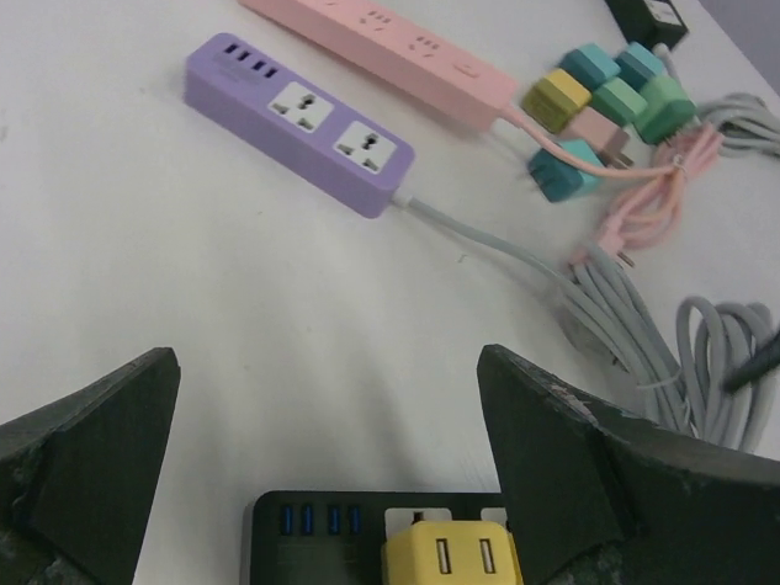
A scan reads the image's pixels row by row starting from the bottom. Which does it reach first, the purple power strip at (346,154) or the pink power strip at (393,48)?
The purple power strip
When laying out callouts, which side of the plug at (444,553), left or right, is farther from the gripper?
Right
